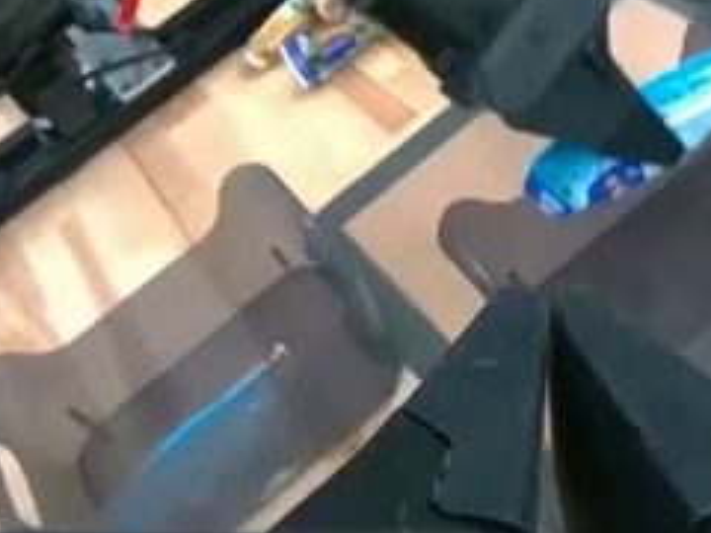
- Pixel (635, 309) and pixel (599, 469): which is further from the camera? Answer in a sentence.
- Pixel (635, 309) is further.
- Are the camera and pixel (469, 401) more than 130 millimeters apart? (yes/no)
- No.
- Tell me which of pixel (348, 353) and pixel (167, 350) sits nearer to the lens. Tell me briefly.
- Closer: pixel (348, 353)
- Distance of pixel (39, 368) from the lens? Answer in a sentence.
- I'd say 553 millimeters.
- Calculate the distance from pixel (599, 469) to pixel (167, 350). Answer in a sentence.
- I get 514 millimeters.
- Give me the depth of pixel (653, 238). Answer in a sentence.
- The depth is 488 millimeters.
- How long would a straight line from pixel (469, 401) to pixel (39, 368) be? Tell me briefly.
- Around 509 millimeters, point to point.
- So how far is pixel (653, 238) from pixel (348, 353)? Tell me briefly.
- Roughly 166 millimeters.
